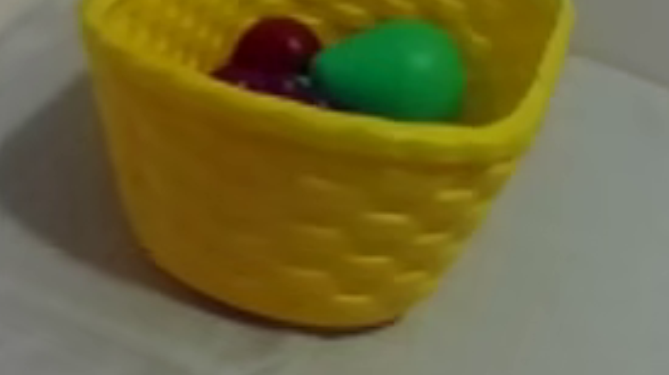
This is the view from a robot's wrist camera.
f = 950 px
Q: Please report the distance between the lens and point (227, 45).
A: 49.8 centimeters
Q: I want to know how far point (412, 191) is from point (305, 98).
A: 13.0 centimeters
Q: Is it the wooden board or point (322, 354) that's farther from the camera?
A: Can't see any wooden board
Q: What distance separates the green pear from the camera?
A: 45.6 centimeters
